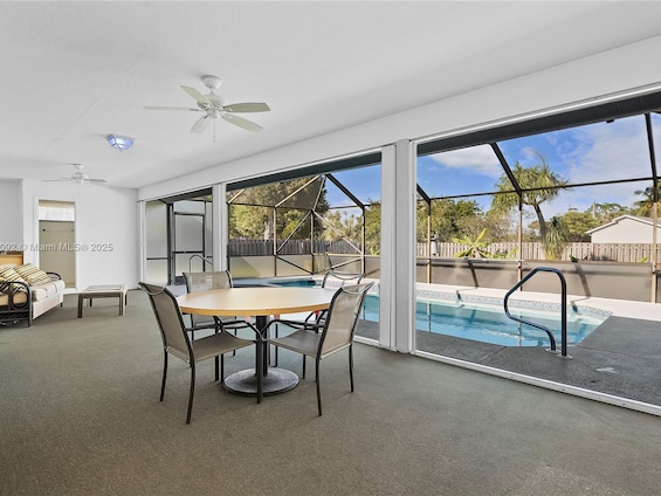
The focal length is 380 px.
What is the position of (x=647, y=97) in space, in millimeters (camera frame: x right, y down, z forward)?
(2555, -1211, 3056)

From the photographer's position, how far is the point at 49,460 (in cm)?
203

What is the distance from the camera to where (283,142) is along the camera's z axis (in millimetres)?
5238

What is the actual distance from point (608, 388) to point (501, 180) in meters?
6.06

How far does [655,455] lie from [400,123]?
3.24 meters

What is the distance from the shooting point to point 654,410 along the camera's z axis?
2542 millimetres

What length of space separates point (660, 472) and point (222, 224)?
6.19 m

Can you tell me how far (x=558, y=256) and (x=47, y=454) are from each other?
874cm

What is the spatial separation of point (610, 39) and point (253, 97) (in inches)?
110

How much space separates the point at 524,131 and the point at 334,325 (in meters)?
2.64

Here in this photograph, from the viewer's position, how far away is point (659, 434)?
2.27 m

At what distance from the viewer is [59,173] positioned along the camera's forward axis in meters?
7.55

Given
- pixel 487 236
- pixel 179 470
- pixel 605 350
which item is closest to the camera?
pixel 179 470

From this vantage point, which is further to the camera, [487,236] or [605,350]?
[487,236]

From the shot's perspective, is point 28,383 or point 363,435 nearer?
point 363,435

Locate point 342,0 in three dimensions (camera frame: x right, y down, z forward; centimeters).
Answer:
(7, -141, 219)

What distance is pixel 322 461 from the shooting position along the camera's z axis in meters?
2.00

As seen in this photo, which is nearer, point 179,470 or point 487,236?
point 179,470

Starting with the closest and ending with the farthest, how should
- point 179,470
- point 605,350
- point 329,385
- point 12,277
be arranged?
point 179,470
point 329,385
point 605,350
point 12,277

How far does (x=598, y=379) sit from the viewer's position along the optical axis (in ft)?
10.3

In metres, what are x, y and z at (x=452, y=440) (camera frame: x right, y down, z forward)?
(0.70, 1.11, 2.20)

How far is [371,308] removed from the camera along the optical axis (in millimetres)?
7757

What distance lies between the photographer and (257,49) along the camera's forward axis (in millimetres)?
2728
